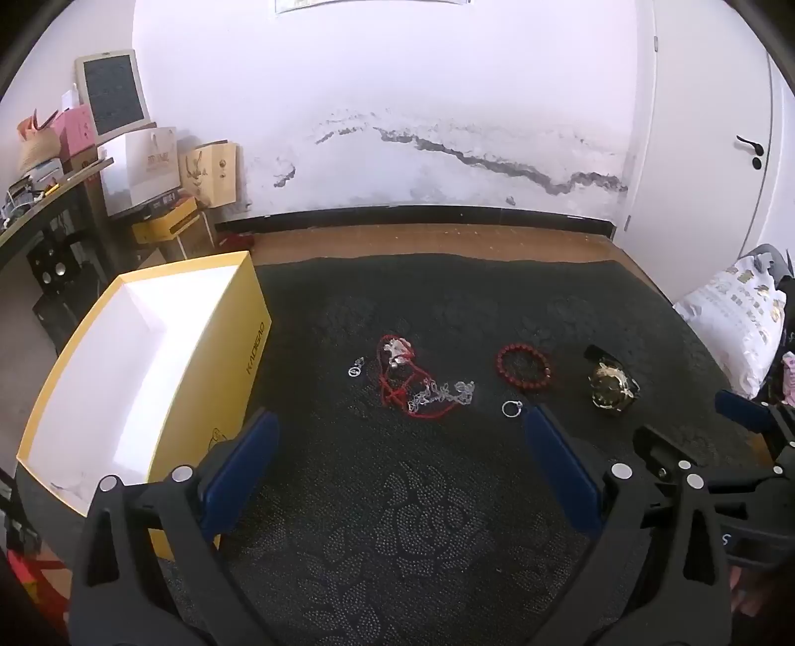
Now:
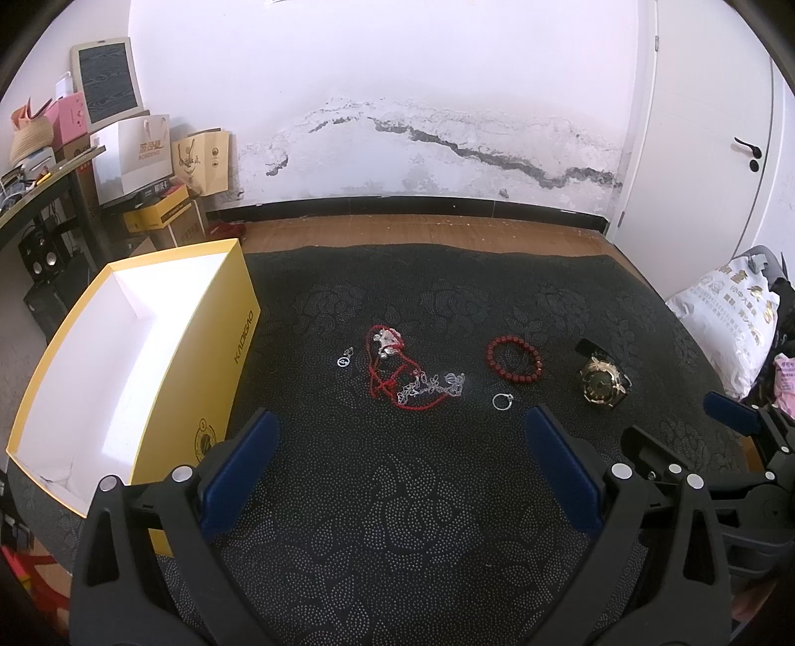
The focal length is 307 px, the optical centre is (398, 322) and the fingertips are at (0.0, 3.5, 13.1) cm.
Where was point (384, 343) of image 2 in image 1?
[395, 353]
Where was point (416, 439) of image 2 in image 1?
[427, 446]
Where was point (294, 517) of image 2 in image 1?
[306, 525]
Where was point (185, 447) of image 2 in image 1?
[198, 457]
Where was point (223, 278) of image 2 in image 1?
[234, 290]
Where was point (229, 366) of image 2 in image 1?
[241, 377]
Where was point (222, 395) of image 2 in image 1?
[234, 406]
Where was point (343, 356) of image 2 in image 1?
[354, 366]
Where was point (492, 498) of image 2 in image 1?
[502, 504]
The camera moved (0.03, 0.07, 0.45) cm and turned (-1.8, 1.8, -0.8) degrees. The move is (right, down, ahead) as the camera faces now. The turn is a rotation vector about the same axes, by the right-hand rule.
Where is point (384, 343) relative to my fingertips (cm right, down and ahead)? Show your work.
In image 1: (395, 353)
Lens distortion: small
Without the rotation = (395, 353) rotated by (1.8, -1.8, 0.8) degrees = (385, 343)
Disparity in x = 385 - 384 = 1 px, too small to triangulate
Depth by eye ≈ 32.4 cm
Right of the camera = (x - centre x) × depth / focal length = (384 - 398) × 32.4 / 307 = -1.5 cm
Down from the camera = (y - centre y) × depth / focal length = (343 - 322) × 32.4 / 307 = 2.2 cm
Offset = (right, down, depth) - fingertips = (-1.5, 2.2, 32.4) - (0.0, 3.5, 13.1) = (-1.5, -1.3, 19.3) cm
Between the fingers? no
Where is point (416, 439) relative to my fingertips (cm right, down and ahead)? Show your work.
In image 1: (427, 446)
Lens distortion: small
Without the rotation = (427, 446) rotated by (1.8, -1.8, 0.8) degrees = (415, 435)
Disparity in y = 435 - 439 = -4 px, too small to triangulate
Depth by eye ≈ 25.6 cm
Right of the camera ≈ 1.6 cm
Down from the camera ≈ 10.3 cm
Offset = (right, down, depth) - fingertips = (1.6, 10.3, 25.6) - (0.0, 3.5, 13.1) = (1.6, 6.8, 12.5) cm
Between the fingers? no
